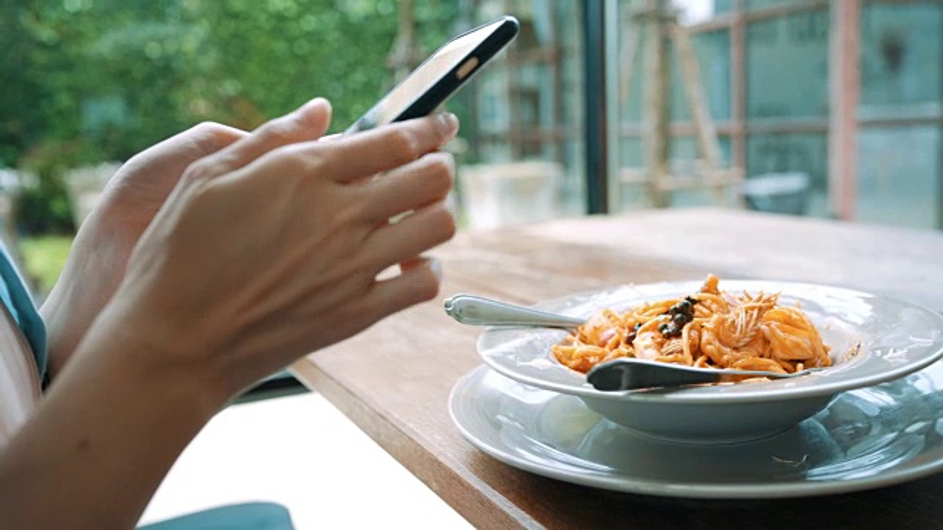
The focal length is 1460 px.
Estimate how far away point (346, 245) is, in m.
0.577
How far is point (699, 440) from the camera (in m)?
0.647
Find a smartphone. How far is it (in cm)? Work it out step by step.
Pixel: (439, 75)
Edge pixels: (344, 133), (516, 19)
Size in pixels = √((516 − 344)² + (133 − 19)²) = 206 px
Actual size ≈ 8.7 cm
Distance from the camera = focal length × actual size / size in pixels = 1460 × 8.7 / 206 = 61.7 cm
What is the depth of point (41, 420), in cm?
56.8
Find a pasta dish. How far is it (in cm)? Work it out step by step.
Pixel: (700, 333)
Edge pixels: (553, 348), (818, 333)
Size in pixels = √((818 − 553)² + (348 − 333)²) = 265 px
Actual size ≈ 12.4 cm
Distance from the camera = focal length × actual size / size in pixels = 1460 × 12.4 / 265 = 68.3 cm
